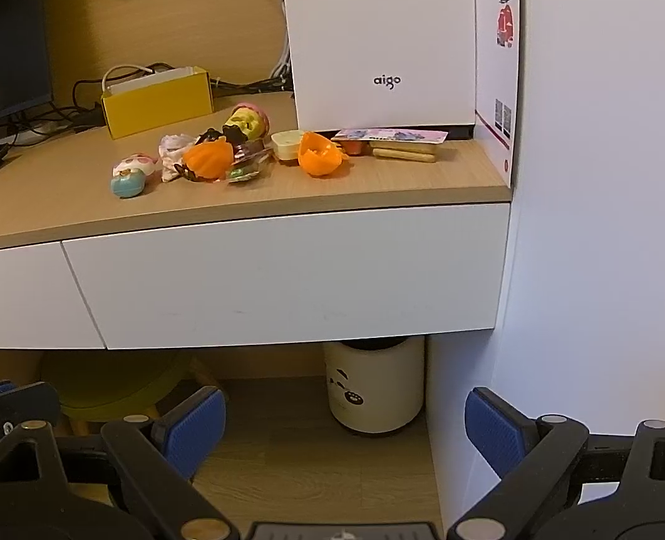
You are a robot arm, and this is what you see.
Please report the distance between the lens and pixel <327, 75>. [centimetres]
60.8 centimetres
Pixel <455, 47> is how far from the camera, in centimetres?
57.8 centimetres
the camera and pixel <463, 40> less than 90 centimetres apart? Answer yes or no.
yes
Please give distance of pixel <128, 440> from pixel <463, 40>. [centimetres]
63.8 centimetres
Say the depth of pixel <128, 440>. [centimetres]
8.3 centimetres
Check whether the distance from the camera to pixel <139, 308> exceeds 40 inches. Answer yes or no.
no
